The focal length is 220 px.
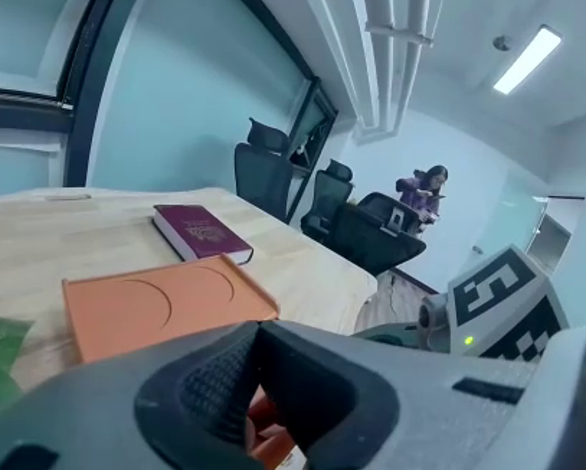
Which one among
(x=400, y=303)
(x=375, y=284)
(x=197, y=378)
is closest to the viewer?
(x=197, y=378)

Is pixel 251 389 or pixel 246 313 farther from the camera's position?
pixel 246 313

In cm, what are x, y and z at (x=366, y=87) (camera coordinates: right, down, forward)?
(81.7, -151.2, 197.6)

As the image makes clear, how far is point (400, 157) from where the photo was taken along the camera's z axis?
128.04 inches

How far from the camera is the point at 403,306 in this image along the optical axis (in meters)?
2.645

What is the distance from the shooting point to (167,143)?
93.3 centimetres

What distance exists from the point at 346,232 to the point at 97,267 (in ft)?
3.695

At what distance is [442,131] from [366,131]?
125.0cm

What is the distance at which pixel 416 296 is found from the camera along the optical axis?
10.409 feet

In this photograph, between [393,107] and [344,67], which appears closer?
[344,67]

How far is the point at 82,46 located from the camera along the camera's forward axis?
1.120 feet

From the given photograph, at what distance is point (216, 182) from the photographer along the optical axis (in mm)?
1433

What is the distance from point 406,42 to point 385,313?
240.9 cm

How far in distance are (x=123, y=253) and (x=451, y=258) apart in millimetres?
4178

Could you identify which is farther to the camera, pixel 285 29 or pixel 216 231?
pixel 285 29

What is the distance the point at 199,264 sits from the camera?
0.312m

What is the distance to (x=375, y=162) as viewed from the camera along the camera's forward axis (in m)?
3.364

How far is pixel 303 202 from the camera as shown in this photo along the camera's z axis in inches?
123.95

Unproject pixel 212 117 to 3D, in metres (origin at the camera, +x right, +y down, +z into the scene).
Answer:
(-0.453, -0.684, 1.094)

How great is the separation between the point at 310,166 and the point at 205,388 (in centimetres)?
295.0

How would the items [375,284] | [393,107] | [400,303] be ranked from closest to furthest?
[375,284] < [393,107] < [400,303]

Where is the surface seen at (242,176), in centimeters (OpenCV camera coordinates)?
(-25.7, -30.3, 107.7)

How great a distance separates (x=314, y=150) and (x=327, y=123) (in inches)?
15.66
